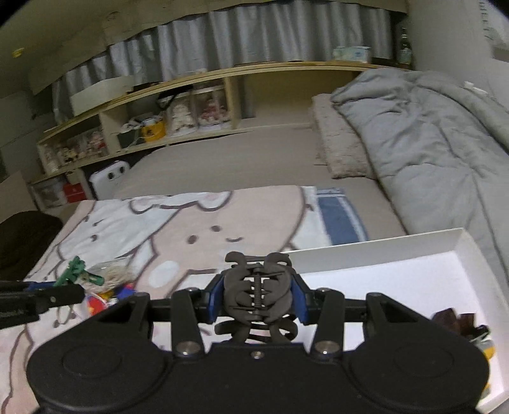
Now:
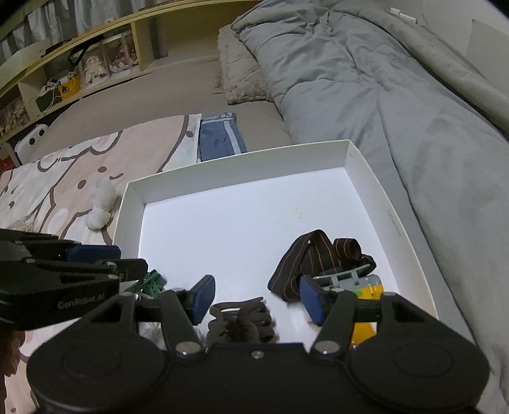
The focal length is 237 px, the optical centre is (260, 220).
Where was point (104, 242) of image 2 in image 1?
hidden
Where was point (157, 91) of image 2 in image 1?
[255, 153]
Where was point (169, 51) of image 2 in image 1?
[257, 111]
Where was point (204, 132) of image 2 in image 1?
[323, 206]
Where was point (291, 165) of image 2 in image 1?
[418, 250]
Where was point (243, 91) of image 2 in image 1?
[347, 167]
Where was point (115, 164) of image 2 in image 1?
[230, 226]
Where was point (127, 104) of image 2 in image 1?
[225, 162]
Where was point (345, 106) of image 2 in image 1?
[451, 193]
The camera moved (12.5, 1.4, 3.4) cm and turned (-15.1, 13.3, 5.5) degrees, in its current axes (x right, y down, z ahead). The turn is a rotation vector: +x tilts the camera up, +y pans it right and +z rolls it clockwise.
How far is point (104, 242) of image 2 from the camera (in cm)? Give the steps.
Match in image 1: hidden, so can't triangulate
Estimated depth ≈ 30.2 cm
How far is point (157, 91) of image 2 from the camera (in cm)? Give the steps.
Match in image 1: (255, 153)
Lens distortion: too large to triangulate
Estimated depth ≈ 67.0 cm
